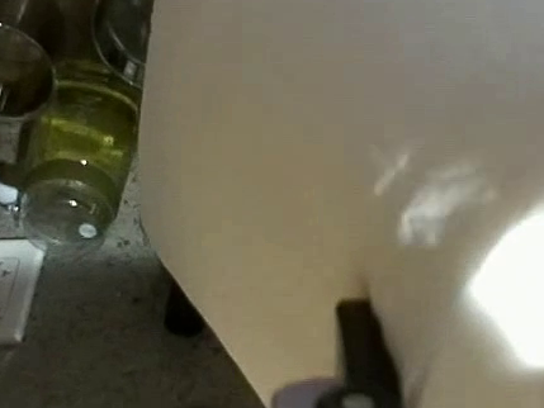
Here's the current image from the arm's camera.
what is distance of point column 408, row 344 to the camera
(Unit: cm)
Approximately 13 cm.
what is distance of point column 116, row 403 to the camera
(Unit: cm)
Approximately 71 cm.
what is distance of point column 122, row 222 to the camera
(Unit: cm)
Approximately 84 cm.
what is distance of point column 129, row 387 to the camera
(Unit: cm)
Approximately 72 cm.
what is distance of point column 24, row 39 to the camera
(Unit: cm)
Approximately 81 cm.
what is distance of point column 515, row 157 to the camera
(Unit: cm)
Approximately 12 cm.
